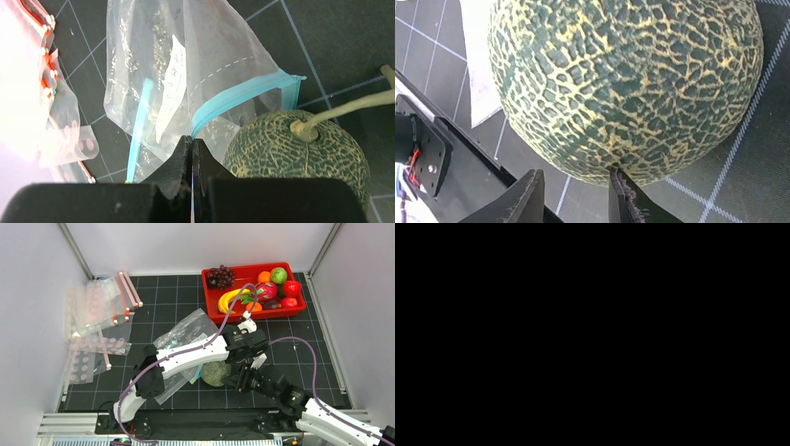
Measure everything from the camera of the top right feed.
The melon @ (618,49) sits 2.2 in from the gripper's fingertips.
